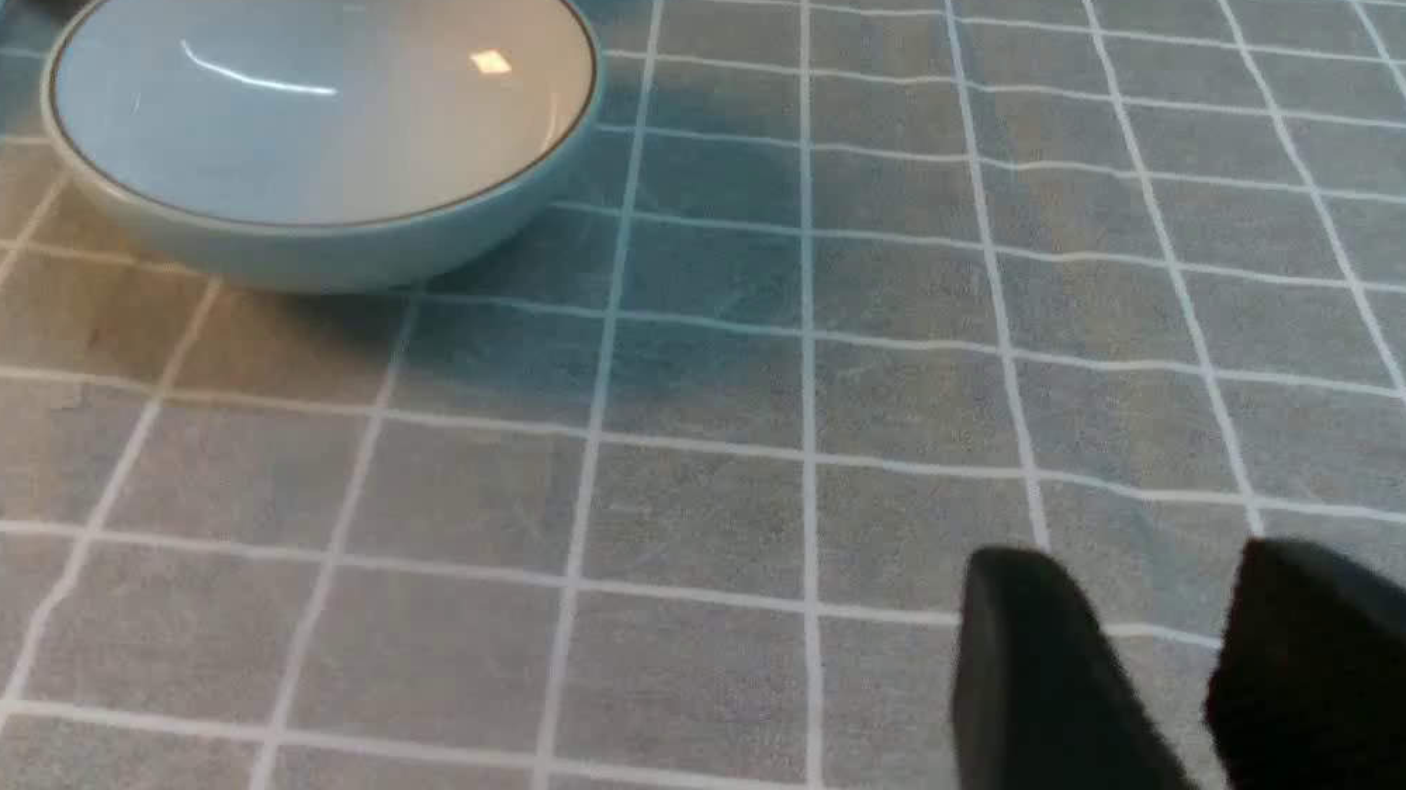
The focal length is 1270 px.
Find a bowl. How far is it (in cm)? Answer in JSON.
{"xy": [319, 101], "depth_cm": 35.1}
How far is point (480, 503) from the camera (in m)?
0.27
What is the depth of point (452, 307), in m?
0.31
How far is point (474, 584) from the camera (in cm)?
25.6
